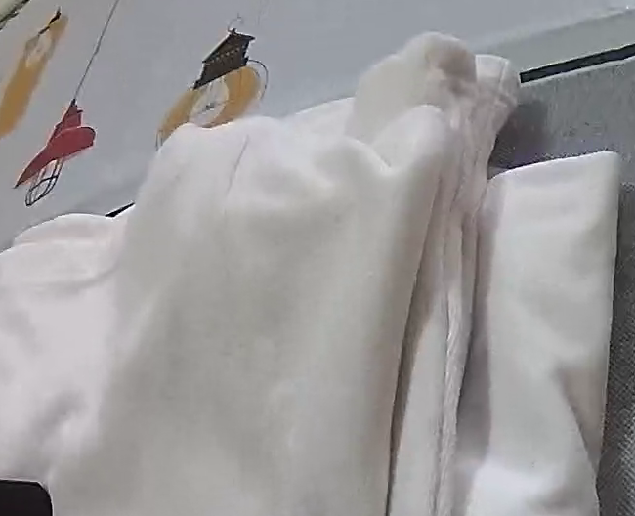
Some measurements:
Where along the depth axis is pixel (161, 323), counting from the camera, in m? Pixel (161, 323) sits about 0.187 m away.
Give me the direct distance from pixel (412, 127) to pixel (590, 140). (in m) Estimated: 0.069 m.
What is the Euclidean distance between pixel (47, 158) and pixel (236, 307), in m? The distance is about 0.306 m.
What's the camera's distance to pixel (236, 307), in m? Its depth is about 0.172 m.
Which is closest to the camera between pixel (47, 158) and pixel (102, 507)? Pixel (102, 507) is nearer.
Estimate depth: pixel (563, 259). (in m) Roughly 0.154 m.
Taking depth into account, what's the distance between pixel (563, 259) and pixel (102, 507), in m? Approximately 0.135 m.
